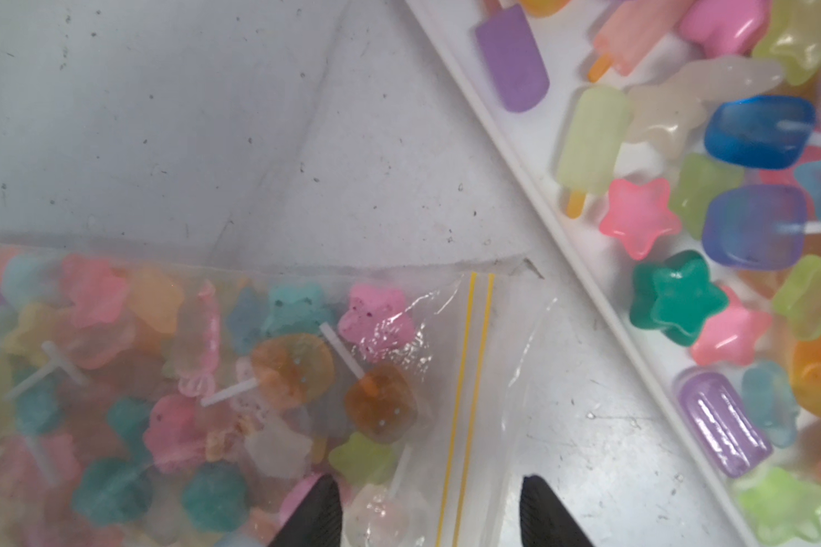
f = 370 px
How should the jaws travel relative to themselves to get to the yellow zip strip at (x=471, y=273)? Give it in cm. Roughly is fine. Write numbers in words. right: one centimetre / up: four centimetres / forward: five centimetres
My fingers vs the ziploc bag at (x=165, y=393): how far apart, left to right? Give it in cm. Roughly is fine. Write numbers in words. left: nine centimetres
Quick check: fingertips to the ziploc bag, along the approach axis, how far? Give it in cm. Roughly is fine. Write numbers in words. three centimetres
